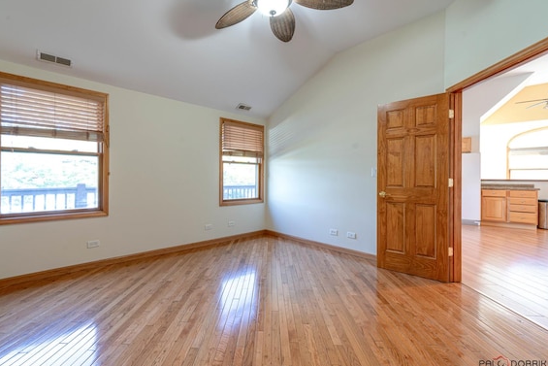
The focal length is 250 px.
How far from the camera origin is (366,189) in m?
3.86

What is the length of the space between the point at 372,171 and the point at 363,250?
122 centimetres

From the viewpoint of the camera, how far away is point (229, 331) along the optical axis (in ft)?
6.36

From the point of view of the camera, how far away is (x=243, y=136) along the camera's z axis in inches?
204

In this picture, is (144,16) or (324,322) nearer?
(324,322)

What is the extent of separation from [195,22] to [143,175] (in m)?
2.22

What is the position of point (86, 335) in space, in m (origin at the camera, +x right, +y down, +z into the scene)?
(-1.43, 1.16, 1.83)

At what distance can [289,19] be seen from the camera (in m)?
2.45

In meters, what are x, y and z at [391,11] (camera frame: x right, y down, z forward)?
(1.43, -2.11, 3.16)

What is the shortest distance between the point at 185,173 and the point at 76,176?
60.0 inches

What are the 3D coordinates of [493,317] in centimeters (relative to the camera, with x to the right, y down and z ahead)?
(189, 117, 225)

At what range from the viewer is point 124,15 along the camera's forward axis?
8.53ft

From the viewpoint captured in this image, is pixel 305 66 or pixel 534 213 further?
pixel 534 213

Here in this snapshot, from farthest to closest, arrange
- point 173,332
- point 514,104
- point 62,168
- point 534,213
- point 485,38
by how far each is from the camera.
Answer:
point 514,104 → point 534,213 → point 62,168 → point 485,38 → point 173,332

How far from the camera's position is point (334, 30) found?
3.51 metres

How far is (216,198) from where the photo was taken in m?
4.71

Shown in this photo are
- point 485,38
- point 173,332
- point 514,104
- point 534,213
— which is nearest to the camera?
point 173,332

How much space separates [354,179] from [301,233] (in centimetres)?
150

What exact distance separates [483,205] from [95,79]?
8.60 metres

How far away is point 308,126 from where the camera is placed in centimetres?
466

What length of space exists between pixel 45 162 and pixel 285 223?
12.8ft

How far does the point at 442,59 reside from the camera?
3.18 meters

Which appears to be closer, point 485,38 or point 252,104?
point 485,38
